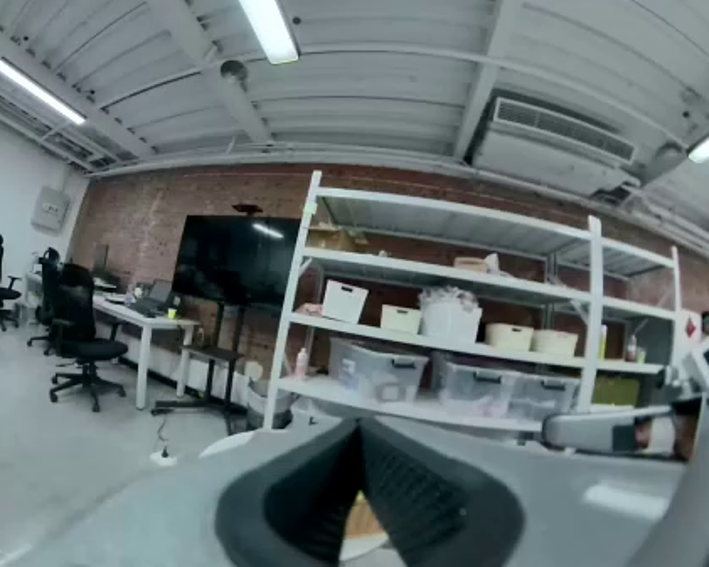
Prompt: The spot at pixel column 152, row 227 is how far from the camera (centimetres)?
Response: 254.7 cm

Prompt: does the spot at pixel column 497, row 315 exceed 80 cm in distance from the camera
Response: yes

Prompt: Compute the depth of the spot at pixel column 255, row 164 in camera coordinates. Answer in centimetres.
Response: 251.4 cm

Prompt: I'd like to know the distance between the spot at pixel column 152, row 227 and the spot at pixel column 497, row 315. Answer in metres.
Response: 3.758 m

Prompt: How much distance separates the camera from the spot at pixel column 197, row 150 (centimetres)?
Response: 269.5 cm

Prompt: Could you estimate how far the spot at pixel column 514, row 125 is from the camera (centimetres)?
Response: 149.5 cm

